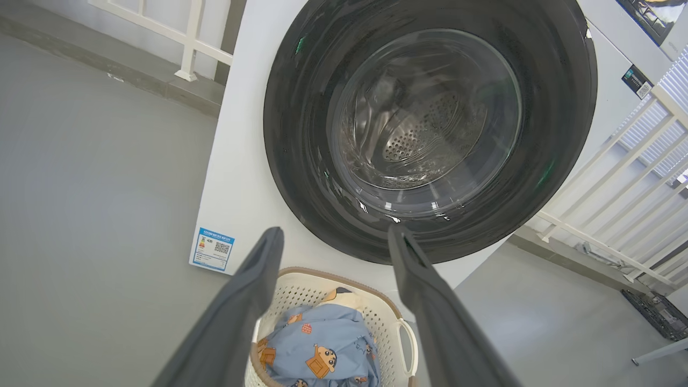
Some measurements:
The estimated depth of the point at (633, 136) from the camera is 1.216 meters.
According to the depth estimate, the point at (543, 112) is 0.364 meters from the camera.
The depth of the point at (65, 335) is 0.373 meters.
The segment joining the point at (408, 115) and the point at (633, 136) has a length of 1.531 meters.
